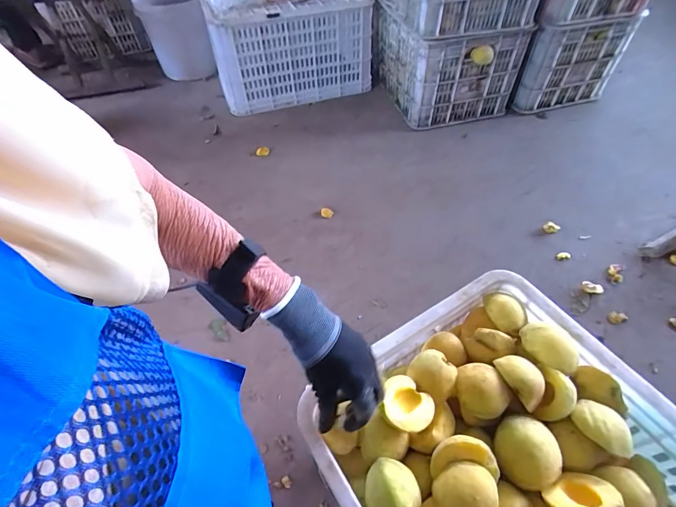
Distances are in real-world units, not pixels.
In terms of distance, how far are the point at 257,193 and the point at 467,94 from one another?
2.352ft

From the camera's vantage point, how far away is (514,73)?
116.3cm

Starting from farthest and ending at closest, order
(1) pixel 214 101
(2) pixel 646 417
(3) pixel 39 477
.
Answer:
(1) pixel 214 101 > (2) pixel 646 417 > (3) pixel 39 477

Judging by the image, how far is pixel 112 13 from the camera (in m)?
1.402

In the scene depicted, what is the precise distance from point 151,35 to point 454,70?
1.000 metres

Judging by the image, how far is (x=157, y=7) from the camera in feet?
3.842

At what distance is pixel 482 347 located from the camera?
1.564ft

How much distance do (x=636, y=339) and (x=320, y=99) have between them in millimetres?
1122

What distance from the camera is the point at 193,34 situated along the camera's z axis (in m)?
1.173

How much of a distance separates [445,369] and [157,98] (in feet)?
4.502

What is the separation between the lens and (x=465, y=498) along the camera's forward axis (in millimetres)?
354

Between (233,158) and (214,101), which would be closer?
(233,158)

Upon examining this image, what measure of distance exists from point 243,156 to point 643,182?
3.764 ft

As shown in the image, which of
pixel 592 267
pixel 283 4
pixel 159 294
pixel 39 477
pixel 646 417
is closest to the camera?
pixel 39 477

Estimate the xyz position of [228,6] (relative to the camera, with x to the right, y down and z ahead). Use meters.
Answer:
(-0.306, -0.694, 1.057)

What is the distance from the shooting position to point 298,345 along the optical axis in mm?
371

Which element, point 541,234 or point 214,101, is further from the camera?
point 214,101

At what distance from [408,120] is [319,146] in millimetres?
309

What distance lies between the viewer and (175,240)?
1.093ft

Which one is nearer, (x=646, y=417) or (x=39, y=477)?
(x=39, y=477)

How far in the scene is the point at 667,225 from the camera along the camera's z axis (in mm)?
921

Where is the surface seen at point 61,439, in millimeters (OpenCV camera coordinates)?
(-97, 66, 136)

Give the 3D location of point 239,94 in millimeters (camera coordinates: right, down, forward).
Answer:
(-321, -516, 1222)
